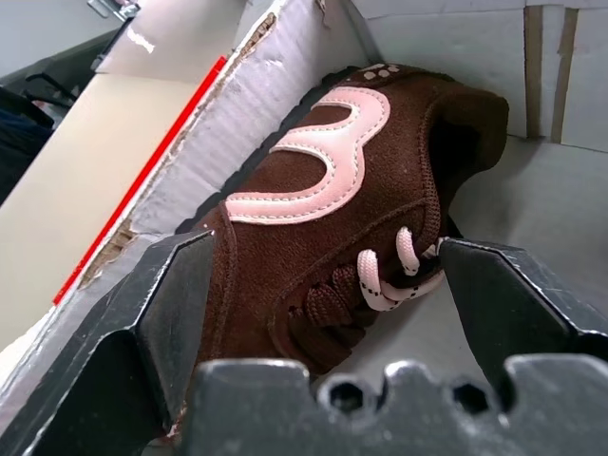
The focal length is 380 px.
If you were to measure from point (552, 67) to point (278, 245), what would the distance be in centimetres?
10.3

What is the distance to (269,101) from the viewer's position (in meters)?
0.14

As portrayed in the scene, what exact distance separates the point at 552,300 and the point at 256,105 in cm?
11.0

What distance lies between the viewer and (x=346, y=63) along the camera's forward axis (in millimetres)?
153

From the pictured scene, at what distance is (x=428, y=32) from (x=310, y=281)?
0.324 feet

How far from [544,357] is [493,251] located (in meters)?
0.03

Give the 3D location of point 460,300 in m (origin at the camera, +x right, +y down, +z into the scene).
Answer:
(0.042, 0.019, 0.097)

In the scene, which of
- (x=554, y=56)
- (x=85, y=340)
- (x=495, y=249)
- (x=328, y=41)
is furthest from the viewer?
(x=328, y=41)

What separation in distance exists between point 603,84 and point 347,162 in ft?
0.26

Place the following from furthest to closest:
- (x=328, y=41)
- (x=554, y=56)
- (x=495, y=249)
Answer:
(x=328, y=41) > (x=554, y=56) > (x=495, y=249)

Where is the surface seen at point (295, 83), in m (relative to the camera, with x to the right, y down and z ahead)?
(-0.001, -0.056, 0.143)

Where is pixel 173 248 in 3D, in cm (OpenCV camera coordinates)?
(-2.7, 0.4, 8.0)

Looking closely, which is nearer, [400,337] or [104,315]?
[104,315]

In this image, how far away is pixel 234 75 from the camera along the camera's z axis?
0.13 meters

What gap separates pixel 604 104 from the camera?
4.55 inches

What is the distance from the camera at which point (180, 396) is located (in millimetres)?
73

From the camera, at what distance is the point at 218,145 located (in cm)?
13.4

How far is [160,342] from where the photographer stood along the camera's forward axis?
0.07 metres

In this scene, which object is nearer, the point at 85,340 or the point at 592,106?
the point at 85,340

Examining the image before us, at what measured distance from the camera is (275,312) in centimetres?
11.8

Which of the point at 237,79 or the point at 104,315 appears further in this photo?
the point at 237,79

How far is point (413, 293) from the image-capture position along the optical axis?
122mm

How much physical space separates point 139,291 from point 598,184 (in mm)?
157
